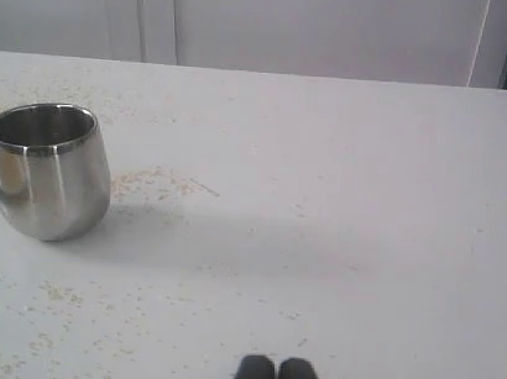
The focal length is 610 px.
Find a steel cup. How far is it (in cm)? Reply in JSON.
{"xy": [50, 170], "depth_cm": 39.2}
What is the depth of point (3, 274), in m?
0.405
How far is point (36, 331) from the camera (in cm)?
36.5
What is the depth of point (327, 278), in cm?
41.1
